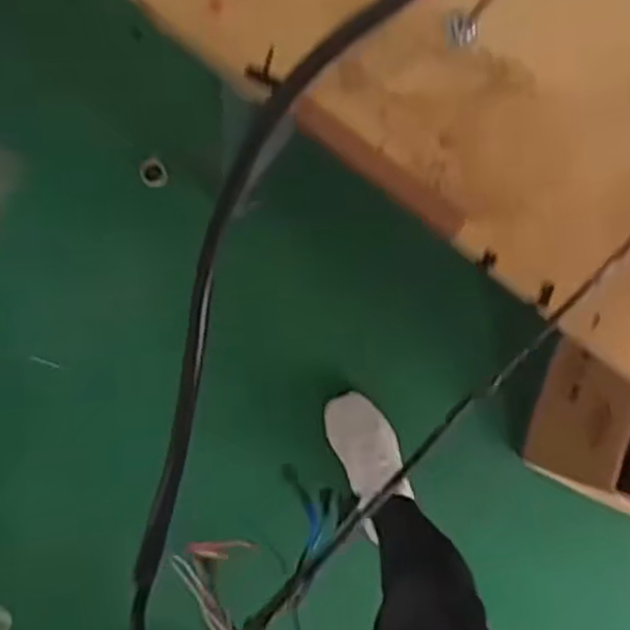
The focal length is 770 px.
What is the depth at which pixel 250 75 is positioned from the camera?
47.6 centimetres

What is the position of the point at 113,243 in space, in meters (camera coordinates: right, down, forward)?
(-0.304, -0.113, 1.196)

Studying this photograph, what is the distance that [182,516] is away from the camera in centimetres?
123.7

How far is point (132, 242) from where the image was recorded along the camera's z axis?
1202 millimetres

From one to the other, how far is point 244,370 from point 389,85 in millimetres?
852

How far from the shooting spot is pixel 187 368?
59.1 cm

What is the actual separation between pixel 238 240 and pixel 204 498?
417 millimetres

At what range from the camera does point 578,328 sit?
511mm

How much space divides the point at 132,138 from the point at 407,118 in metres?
0.771

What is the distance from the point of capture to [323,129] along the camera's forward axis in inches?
18.83

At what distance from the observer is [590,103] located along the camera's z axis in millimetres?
541

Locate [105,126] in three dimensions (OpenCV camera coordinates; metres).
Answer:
(-0.307, -0.283, 1.149)

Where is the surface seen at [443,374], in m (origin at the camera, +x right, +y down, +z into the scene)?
(0.213, 0.093, 1.252)

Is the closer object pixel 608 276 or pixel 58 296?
pixel 608 276

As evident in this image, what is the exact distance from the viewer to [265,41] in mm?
474

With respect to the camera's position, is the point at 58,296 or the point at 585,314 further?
the point at 58,296

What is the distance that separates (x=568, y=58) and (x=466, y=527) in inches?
36.03

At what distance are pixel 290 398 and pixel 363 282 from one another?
0.229 meters

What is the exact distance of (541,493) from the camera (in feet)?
3.992

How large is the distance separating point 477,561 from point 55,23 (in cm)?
104.8
